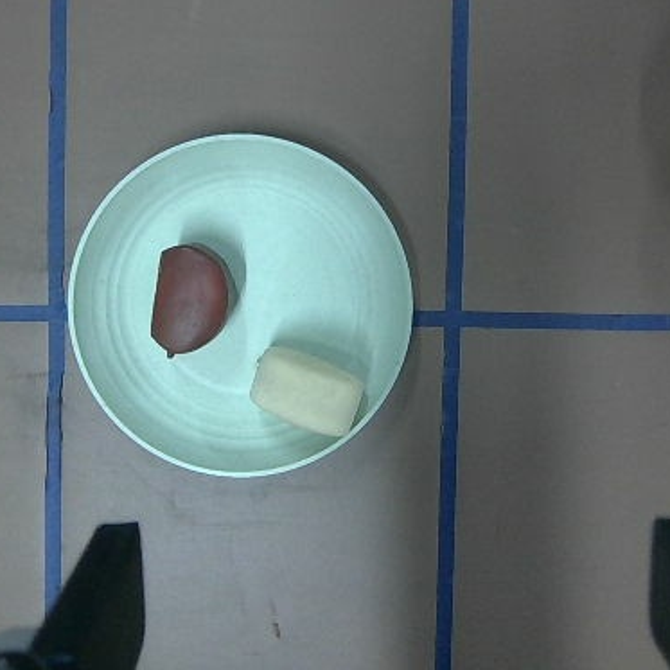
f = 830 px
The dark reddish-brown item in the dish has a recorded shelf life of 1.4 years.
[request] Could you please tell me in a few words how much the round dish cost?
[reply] I can't tell from the photo
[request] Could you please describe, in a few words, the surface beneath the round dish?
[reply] A flat grey surface with blue lines
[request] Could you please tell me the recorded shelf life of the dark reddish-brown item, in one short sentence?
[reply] Its recorded shelf life is 1.4 years.
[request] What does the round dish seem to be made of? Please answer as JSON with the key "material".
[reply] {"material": "plastic"}
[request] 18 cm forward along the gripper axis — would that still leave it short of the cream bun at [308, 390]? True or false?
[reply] true
